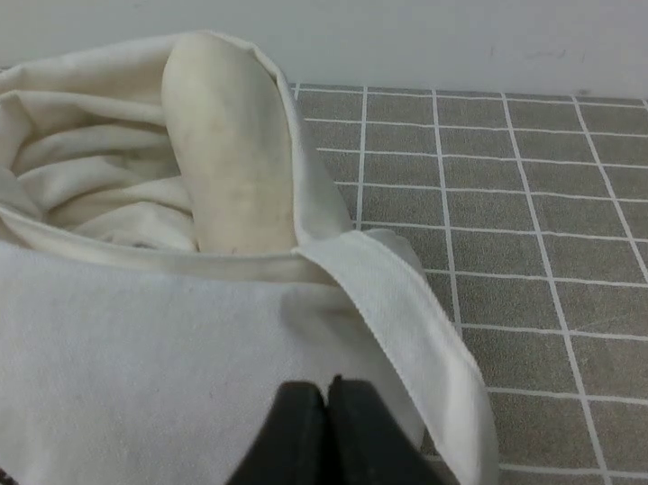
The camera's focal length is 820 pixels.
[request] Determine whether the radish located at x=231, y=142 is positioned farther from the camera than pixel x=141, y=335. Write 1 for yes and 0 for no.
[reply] 1
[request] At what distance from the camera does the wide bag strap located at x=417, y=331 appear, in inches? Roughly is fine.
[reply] 8 inches
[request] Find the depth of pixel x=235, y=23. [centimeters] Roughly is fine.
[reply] 54 centimeters
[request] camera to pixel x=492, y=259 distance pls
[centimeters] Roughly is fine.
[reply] 42 centimeters
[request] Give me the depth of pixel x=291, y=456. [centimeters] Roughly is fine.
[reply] 9 centimeters
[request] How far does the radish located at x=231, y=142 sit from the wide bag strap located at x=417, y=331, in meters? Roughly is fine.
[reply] 0.11 meters
